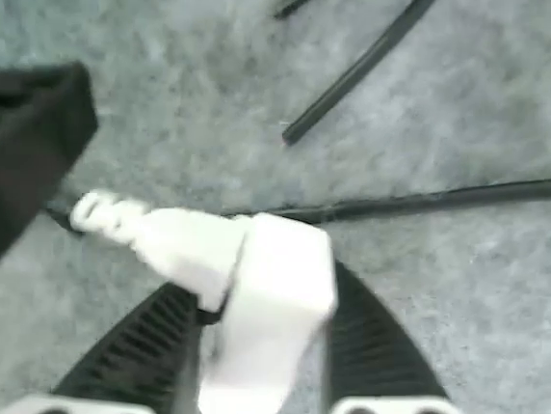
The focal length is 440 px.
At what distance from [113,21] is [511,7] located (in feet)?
0.320

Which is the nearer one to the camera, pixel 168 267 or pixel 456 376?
pixel 168 267

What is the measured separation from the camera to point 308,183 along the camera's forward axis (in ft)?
0.416

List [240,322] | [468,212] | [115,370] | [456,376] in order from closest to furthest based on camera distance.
[115,370] → [240,322] → [468,212] → [456,376]

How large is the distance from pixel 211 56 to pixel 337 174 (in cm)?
4.7

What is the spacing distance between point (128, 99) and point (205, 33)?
0.089 ft

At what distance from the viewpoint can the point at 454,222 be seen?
5.15 inches

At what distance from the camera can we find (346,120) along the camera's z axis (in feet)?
0.391

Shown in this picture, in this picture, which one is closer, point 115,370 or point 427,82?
point 115,370

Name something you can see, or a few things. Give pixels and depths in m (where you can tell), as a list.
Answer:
- white connector (247, 287): 0.101 m
- cord (420, 202)
- black block (15, 162)

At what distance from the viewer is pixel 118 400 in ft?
0.257

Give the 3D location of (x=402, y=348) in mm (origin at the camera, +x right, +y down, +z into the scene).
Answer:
(26, 29, 93)

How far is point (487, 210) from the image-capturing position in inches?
5.07

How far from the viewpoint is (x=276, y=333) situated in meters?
0.106

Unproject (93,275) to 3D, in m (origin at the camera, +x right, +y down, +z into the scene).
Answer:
(-0.056, 0.021, 0.135)

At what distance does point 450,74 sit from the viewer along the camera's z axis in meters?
0.114

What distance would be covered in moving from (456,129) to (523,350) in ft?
0.272

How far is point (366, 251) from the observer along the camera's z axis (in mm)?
135
